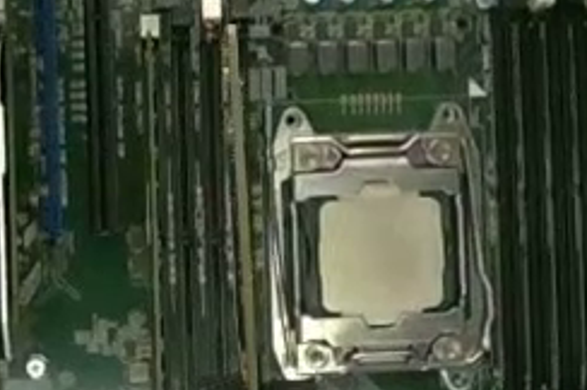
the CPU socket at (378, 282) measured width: 7.4 cm.
